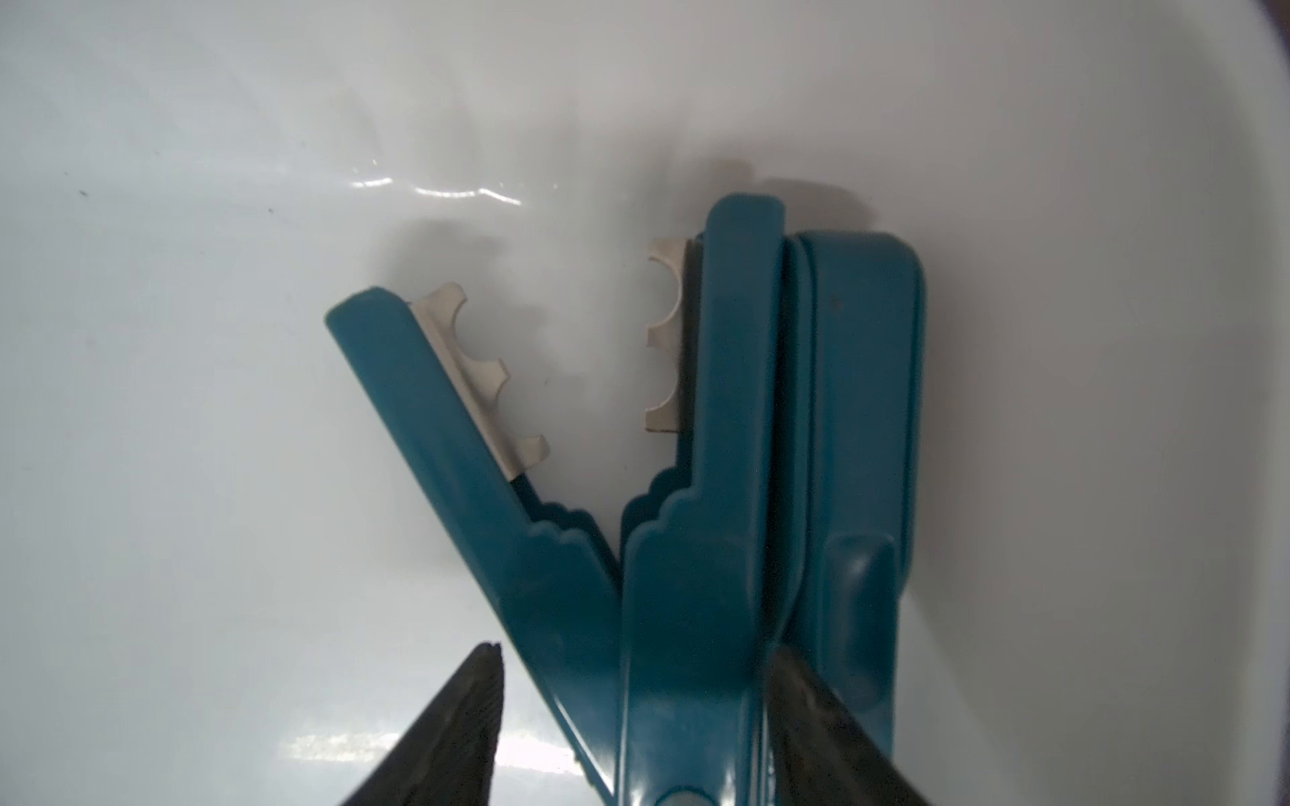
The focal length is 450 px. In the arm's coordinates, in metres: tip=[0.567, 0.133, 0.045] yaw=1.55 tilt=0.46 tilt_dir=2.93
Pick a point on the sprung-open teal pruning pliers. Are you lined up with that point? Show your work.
Sprung-open teal pruning pliers: at (558, 531)
Where the gripper would land: (632, 664)
Gap right in the picture ≈ -0.016 m
Gap up in the picture ≈ 0.025 m
Picture right, in the arm's axes = (cos(yaw), sin(yaw)) = (cos(1.55), sin(1.55)) = (0.021, 1.000)
Picture up, in the arm's axes = (-sin(yaw), cos(yaw)) = (-1.000, 0.021)
Move = gap right · picture right + gap up · picture up = -0.016 · (0.021, 1.000) + 0.025 · (-1.000, 0.021) = (-0.025, -0.015) m
Goal = tip + move = (0.567, 0.133) + (-0.025, -0.015) = (0.542, 0.118) m
Distance to move = √((-0.025)² + (-0.015)²) = 0.029 m
Lined up (within 0.02 m)? 0.029 ≥ 0.02, so no
